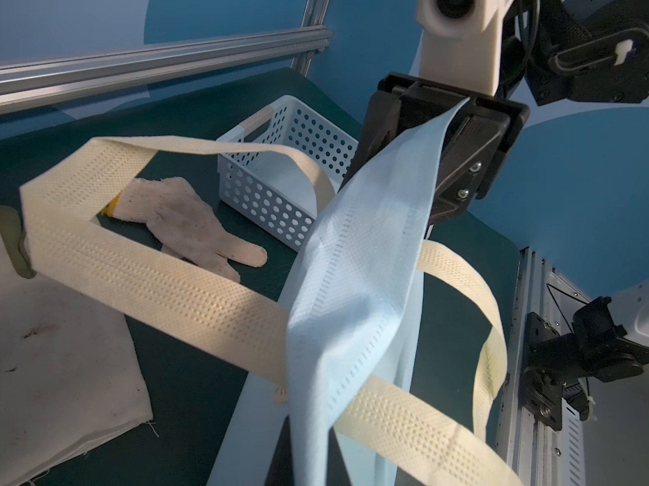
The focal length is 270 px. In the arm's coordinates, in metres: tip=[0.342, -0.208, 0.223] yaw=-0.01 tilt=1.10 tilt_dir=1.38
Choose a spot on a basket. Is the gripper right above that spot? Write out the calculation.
Basket: pixel (265, 186)
Where the gripper would land: (237, 448)
Offset right in the image ≈ -0.016 m (as if seen from straight overhead; perspective puts the point's pixel right of the landing spot)
Offset up in the image ≈ 0.251 m
Image right, in the arm's axes = (cos(yaw), sin(yaw)) = (cos(-0.01), sin(-0.01)) = (1.000, -0.010)
Image up, in the arm's axes = (-sin(yaw), cos(yaw)) = (0.010, 1.000)
Move = offset right × image right + offset up × image up = -0.016 × (1.000, -0.010) + 0.251 × (0.010, 1.000) = (-0.013, 0.251) m
Target = tip + move = (0.342, -0.208) + (-0.013, 0.251) = (0.329, 0.043) m
Length of the move = √((-0.013)² + 0.251²) = 0.251 m
Lined up (within 0.02 m)? 0.251 ≥ 0.02, so no
